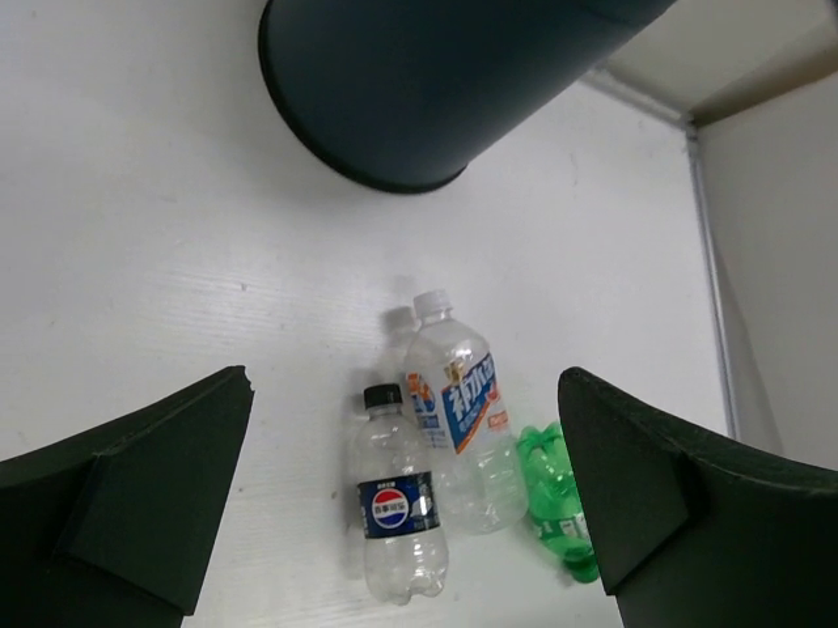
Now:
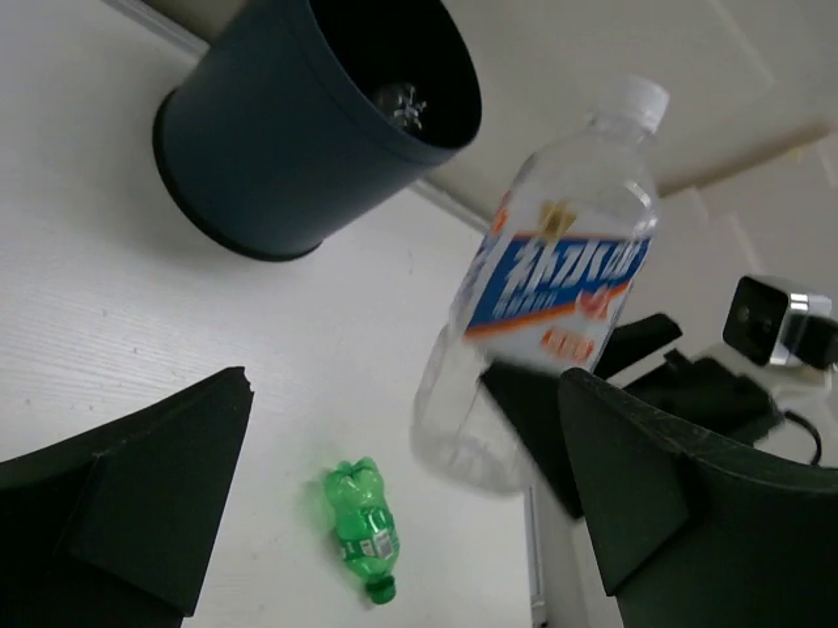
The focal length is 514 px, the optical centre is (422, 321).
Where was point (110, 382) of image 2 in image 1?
[260, 373]
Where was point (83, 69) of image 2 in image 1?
out of view
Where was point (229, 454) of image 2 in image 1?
on the gripper
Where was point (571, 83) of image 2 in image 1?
out of view
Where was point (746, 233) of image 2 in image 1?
out of view
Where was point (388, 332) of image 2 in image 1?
[554, 262]
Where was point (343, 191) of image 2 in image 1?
[504, 89]
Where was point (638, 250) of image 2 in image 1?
moved
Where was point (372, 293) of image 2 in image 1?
[530, 216]
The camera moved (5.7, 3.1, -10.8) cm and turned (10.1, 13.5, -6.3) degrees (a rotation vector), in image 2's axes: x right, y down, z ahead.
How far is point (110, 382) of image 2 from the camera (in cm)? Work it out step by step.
Same point in image 1: (260, 373)
Lens distortion: small
Without the rotation = (260, 373) rotated by (-10.1, -13.5, 6.3) degrees = (94, 451)
Parallax in y = 451 - 382 = 69 px
Pixels from centre = 451 - 321 = 130 px
Depth = (focal length * move down - pixels from centre * move ahead) / parallax = (514 * 3.1 - 130 * (-10.8)) / 69 = (1593.4 - (-1404)) / 69 = 2997.4 / 69 = 43.4 cm
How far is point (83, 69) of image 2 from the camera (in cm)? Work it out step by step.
Same point in image 1: out of view, so can't triangulate
Depth: about 49.7 cm
